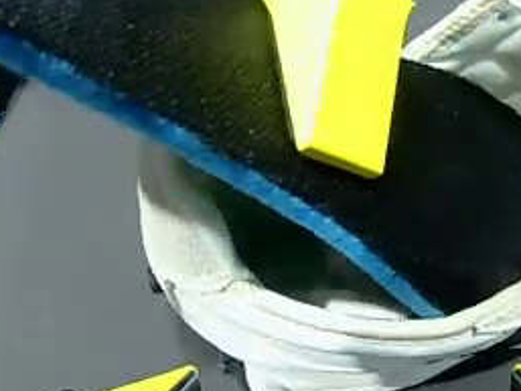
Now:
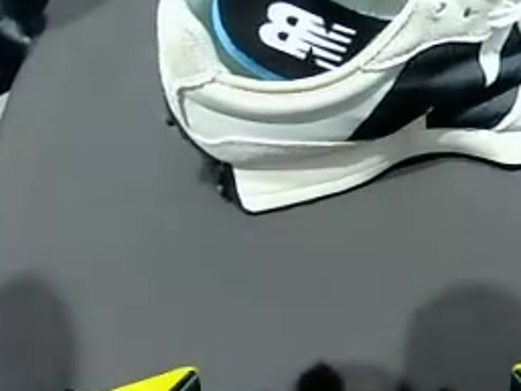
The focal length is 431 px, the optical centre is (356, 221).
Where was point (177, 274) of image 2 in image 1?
out of view
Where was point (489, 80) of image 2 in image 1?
out of view
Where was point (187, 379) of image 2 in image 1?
on the gripper
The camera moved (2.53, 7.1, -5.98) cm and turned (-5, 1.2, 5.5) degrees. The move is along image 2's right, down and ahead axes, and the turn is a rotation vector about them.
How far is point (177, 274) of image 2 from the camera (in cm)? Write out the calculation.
Match in image 1: out of view, so can't triangulate
Depth by eye ≈ 23.4 cm
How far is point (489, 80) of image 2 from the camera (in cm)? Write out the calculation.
Match in image 1: out of view, so can't triangulate
Depth by eye ≈ 18.9 cm
